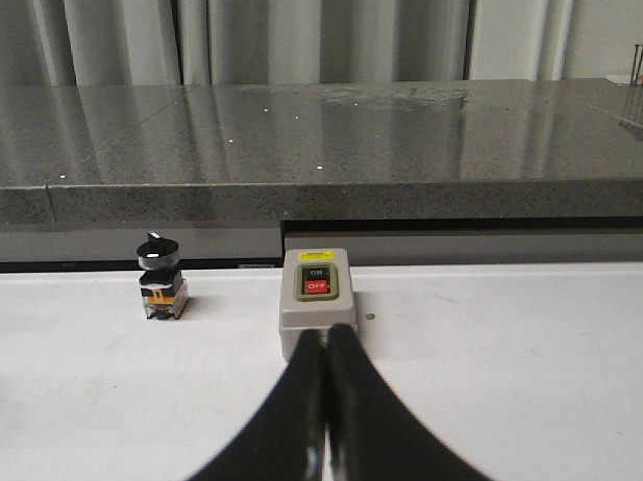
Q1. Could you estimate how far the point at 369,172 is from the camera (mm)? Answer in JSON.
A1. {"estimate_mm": 521}

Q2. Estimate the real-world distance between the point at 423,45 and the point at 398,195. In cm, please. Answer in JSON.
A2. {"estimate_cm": 69.3}

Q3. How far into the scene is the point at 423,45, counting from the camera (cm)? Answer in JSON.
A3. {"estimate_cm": 106.8}

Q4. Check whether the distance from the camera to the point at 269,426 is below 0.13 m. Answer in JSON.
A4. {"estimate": true}

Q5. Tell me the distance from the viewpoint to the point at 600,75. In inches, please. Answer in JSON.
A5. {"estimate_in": 41.5}

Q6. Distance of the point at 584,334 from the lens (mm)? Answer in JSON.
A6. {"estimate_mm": 428}

